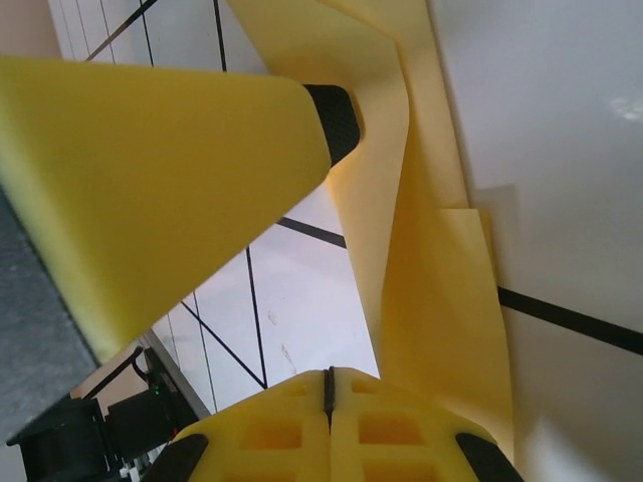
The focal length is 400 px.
Tell me if the spot at pixel (320, 242) is nearer to the camera than 20 centimetres. Answer yes or no.
Answer: yes
Which one's further back, the spot at pixel (126, 406) or the spot at pixel (476, 112)?
Answer: spot at pixel (126, 406)
Camera-to-spot at pixel (68, 467) range in centimetres? Number only.
Answer: 35.7
Is the spot at pixel (85, 295) less than 10 centimetres away from where the picture was taken? Answer yes or no.
Answer: yes
depth from camera for the spot at pixel (129, 410)
(in centimetres) Number only.
Answer: 41.8
Tell me the distance from the viewpoint to the spot at pixel (287, 394). (in centimetres) Number only.
Answer: 7.7
